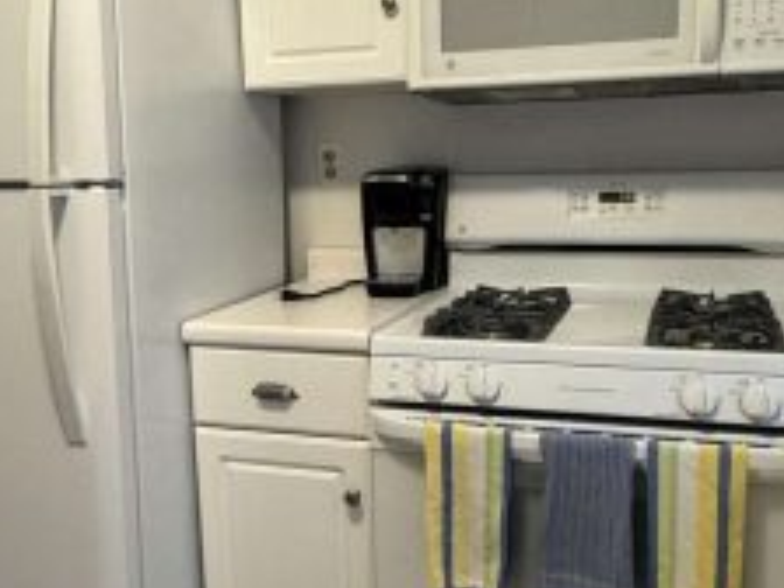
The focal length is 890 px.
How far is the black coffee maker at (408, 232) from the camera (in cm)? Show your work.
Endpoints: (403, 167), (403, 297)
Real size ≈ 29.5 cm
Apparent size = 297 − 167 = 130 px
Depth = focal length × real size ÷ apparent size = 890 × 29.5 ÷ 130 = 202.0 cm
